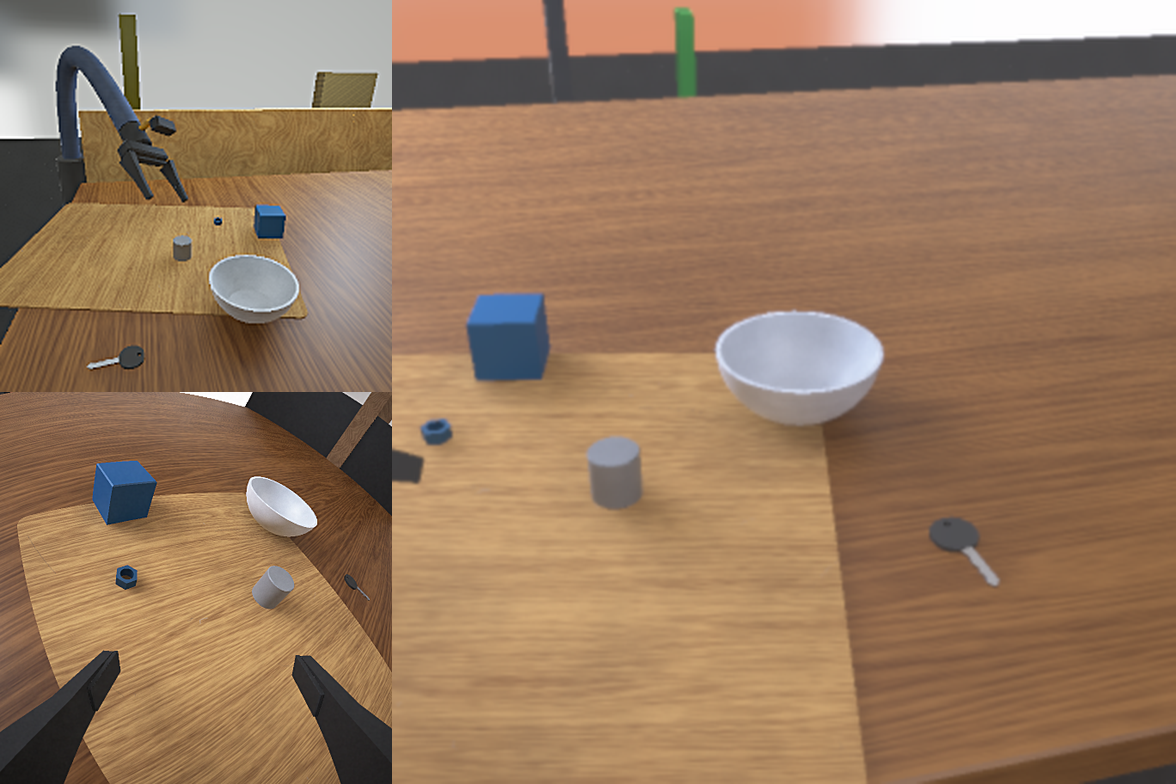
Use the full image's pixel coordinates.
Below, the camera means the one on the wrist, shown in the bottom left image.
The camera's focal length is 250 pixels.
(1) Along the approach direction, how far is the cylinder past the fingertips in m? Leave out the unit.
Solution: 0.096
(2) Report the distance the nut lies ahead of the fingertips along the gripper's heading. Measure in m. Leave out the unit.
Solution: 0.078
(3) What is the depth gap between the gripper fingertips and the cube, along the approach direction only in m? Leave out the unit.
Solution: 0.100
(4) Looking down the gripper's axis, how far ahead of the tips is the bowl in m? Leave out the unit.
Solution: 0.262
(5) What left/right and up/down correction puts the nut dead ahead of the jaws in m? Leave out the unit. Positive means right and down.
Solution: [-0.063, -0.035]
(6) After going 0.11 meters forward, am I still short of the key? (Y/N)
Solution: Y
